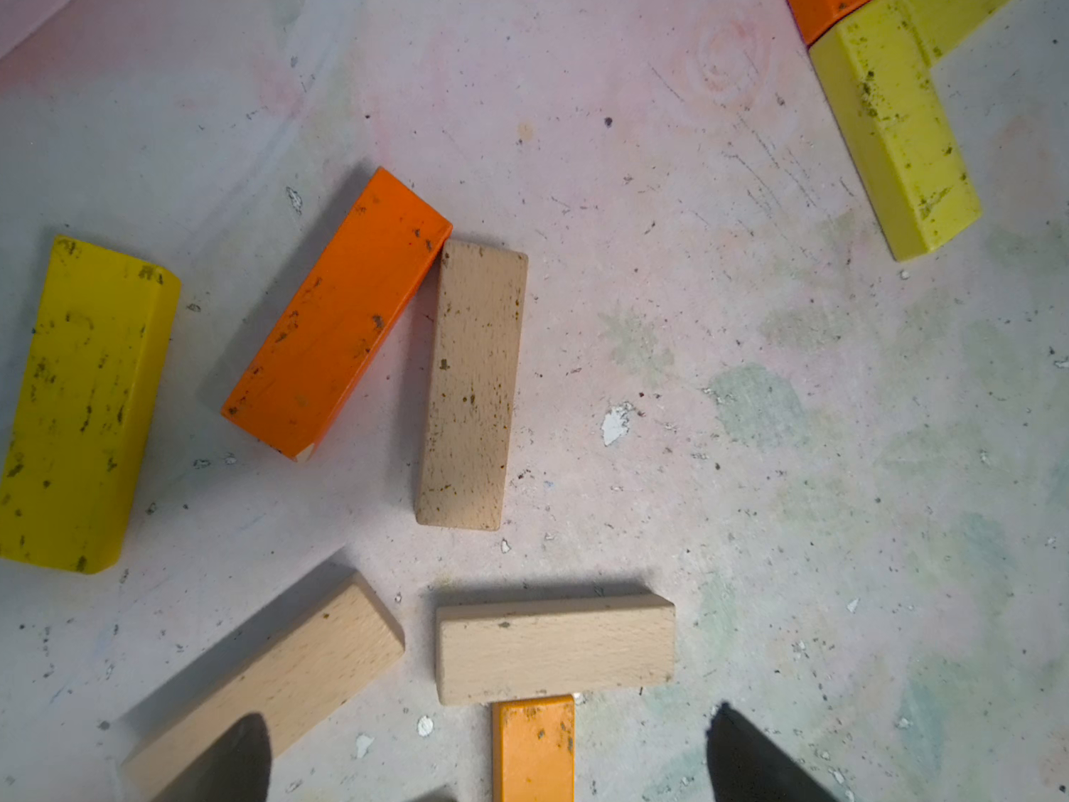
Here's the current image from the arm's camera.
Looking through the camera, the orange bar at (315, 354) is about 15.0 cm away.
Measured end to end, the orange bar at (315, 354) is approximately 8.6 cm.
